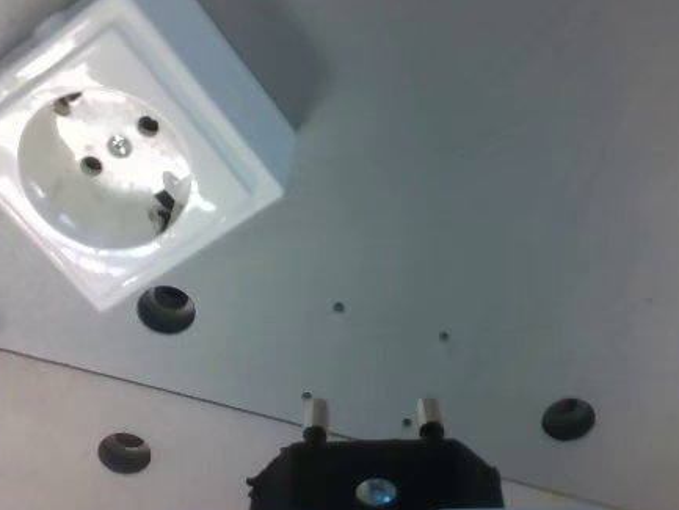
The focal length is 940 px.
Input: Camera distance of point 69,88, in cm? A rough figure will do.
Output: around 22 cm
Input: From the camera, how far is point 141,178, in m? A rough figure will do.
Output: around 0.25 m
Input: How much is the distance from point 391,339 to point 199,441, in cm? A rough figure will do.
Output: around 8 cm
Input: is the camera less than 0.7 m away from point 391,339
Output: yes
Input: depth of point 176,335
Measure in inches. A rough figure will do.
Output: around 12 in
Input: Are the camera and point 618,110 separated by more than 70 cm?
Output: no
